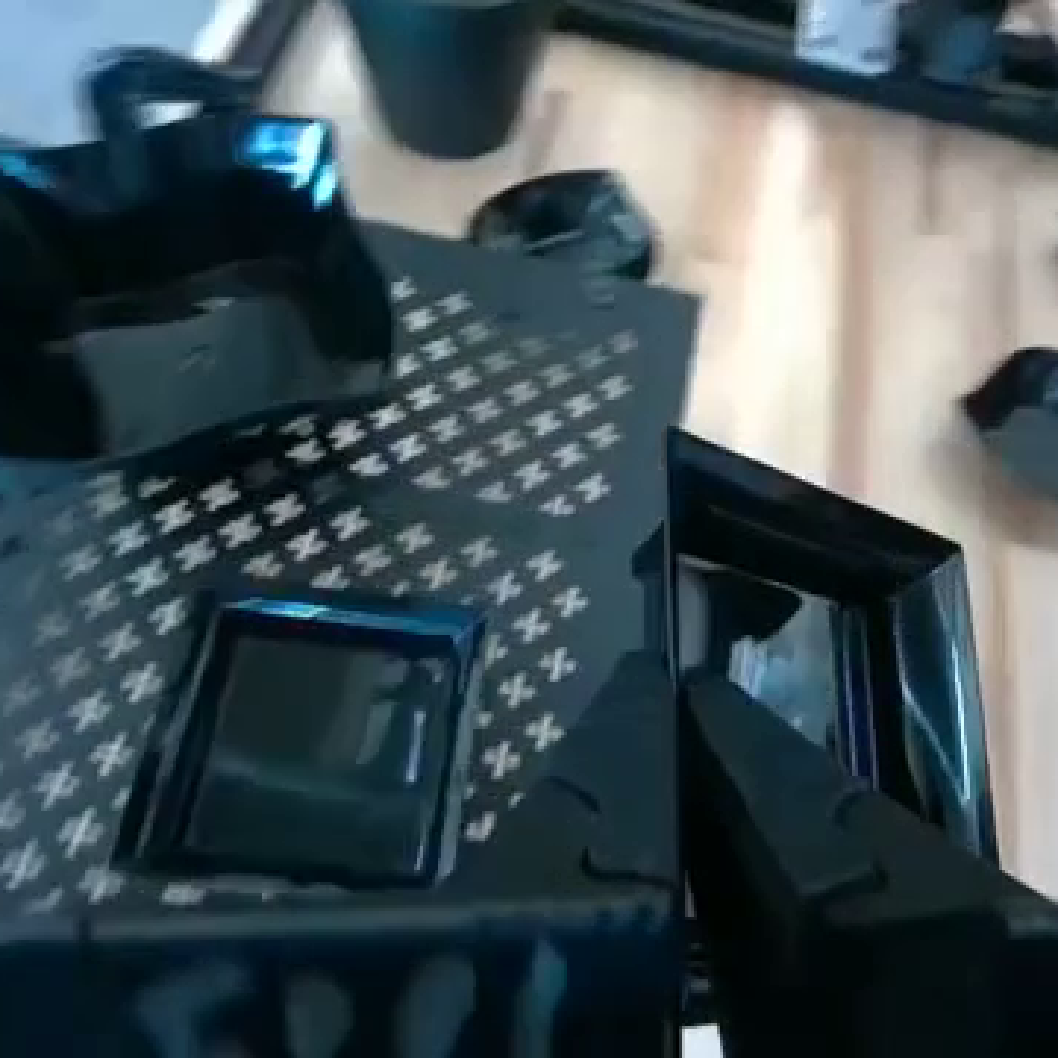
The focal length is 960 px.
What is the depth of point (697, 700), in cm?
9.4
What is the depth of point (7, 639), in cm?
20.5
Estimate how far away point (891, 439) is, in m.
0.449
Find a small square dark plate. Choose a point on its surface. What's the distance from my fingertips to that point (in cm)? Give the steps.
Where the fingertips would meet: at (687, 704), depth ≈ 11.0 cm
Small square dark plate: at (301, 780), depth ≈ 19.1 cm
Ahead = object depth - fingertip depth = 19.1 - 11.0 = 8.1 cm
Right of the fingertips ≈ -7.0 cm
Down from the fingertips ≈ 3.0 cm
Total distance = √(ahead² + right² + down²) = √(8.1² + (-7.0)² + 3.0²) = 11.1 cm
